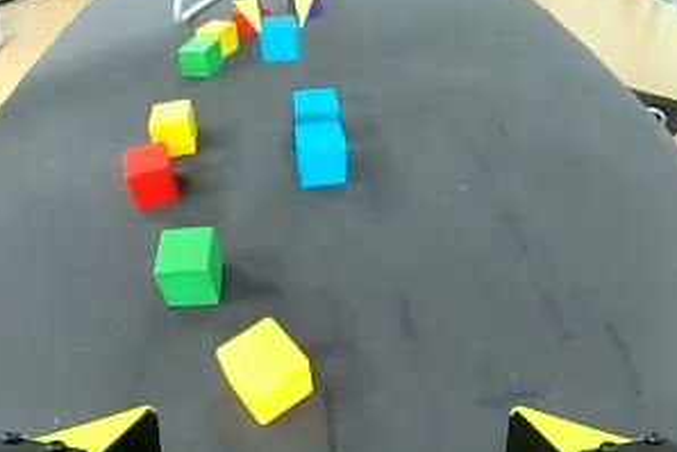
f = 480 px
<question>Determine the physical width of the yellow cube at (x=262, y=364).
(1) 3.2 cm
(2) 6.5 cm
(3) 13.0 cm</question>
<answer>1</answer>
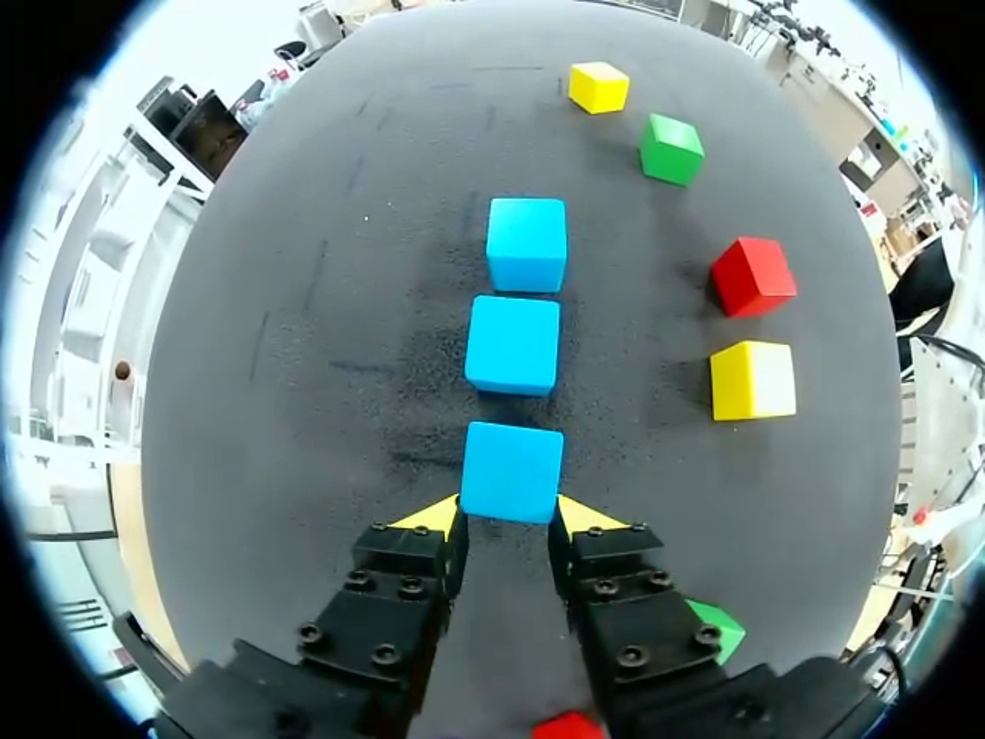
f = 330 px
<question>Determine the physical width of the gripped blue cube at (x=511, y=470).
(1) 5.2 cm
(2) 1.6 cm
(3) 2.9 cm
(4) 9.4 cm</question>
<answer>3</answer>
